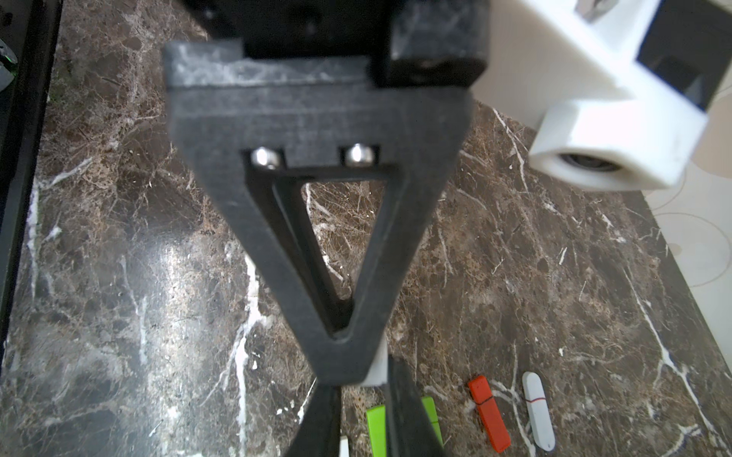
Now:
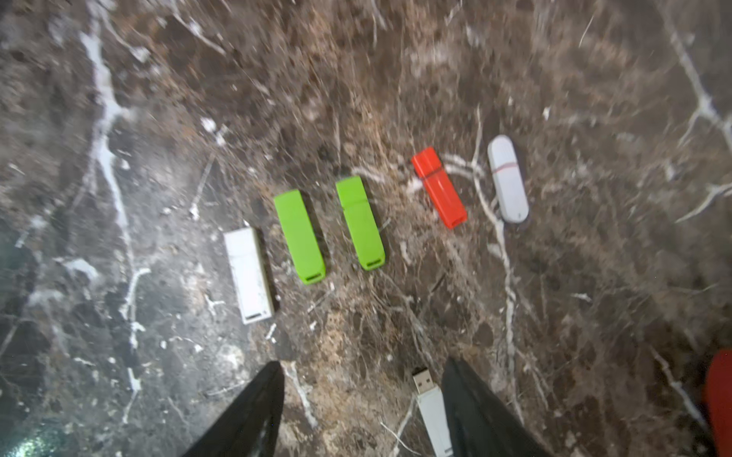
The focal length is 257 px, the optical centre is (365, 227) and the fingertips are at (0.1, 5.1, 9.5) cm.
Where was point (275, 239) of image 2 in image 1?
[361, 448]
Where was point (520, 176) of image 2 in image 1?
[547, 409]
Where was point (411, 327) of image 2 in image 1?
out of view
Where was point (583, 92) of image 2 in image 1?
[585, 337]
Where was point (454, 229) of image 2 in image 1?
[500, 452]
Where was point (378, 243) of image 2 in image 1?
out of view
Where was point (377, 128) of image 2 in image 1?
[444, 352]
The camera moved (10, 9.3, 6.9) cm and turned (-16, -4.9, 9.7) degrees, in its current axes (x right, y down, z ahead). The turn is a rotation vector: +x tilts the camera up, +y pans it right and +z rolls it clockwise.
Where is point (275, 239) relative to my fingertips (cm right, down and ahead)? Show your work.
Match in image 1: (361, 448)
Lens distortion: small
Without the rotation = (361, 448) rotated by (16, 4.9, -9.7) degrees = (408, 343)
Disparity in x = 408 - 275 = 133 px
Pixels from centre = 408 - 365 = 43 px
Depth = (focal length * move right - pixels from centre * move ahead) / disparity = (257 * 10 - 43 * 6.9) / 133 = (2570 - 296.7) / 133 = 2273.3 / 133 = 17.1 cm
Right of the camera = (x - centre x) * depth / focal length = (275 - 365) * 17.1 / 257 = -6.0 cm
Down from the camera = (y - centre y) * depth / focal length = (239 - 227) * 17.1 / 257 = 0.8 cm
From the fingertips = (right, down, depth) - fingertips = (-6.0, 0.8, 17.1) - (0.1, 5.1, 9.5) = (-6.1, -4.3, 7.6) cm
Between the fingers? no
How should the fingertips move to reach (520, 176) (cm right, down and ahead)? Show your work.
Match in image 1: (547, 409)
Lens distortion: small, but non-square pixels can throw off triangulation
Depth by eye: about 18.9 cm
Right of the camera: about 11.5 cm
Down from the camera: about -3.5 cm
From the fingertips = (right, down, depth) - fingertips = (11.5, -3.5, 18.9) - (0.1, 5.1, 9.5) = (11.4, -8.6, 9.4) cm
Between the fingers? no
